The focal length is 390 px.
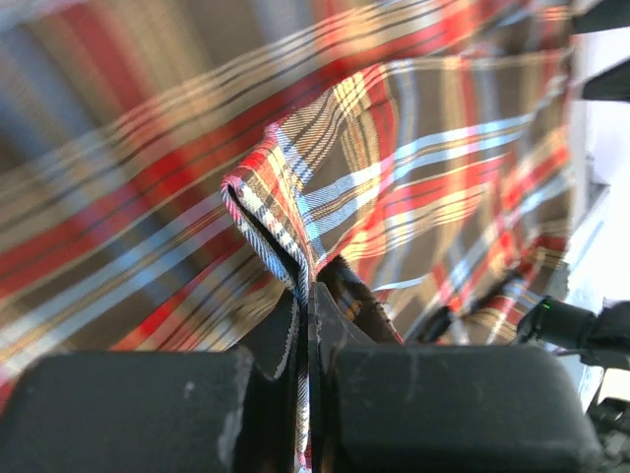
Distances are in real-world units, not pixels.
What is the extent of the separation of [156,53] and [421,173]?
0.191 metres

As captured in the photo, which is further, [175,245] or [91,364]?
[175,245]

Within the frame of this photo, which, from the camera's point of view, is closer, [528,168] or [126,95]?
[126,95]

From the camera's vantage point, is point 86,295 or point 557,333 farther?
point 557,333

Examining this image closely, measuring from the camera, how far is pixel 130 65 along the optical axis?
0.512 feet

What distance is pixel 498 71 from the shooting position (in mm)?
317

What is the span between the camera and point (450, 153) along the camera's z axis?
0.977 feet

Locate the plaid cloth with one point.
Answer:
(281, 212)

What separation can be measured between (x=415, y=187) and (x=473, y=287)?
195mm

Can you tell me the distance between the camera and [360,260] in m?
0.268

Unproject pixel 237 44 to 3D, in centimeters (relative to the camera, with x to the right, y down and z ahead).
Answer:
(-3.7, -9.1, 18.0)

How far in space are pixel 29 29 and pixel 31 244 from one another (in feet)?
0.263

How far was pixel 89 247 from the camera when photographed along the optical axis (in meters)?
0.167

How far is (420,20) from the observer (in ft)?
0.844

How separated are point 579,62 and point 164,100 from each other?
52.6 cm

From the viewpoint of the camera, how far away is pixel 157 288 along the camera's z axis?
0.615 ft

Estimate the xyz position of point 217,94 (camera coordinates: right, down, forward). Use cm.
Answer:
(-4.6, -6.8, 18.0)

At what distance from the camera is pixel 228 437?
32 millimetres
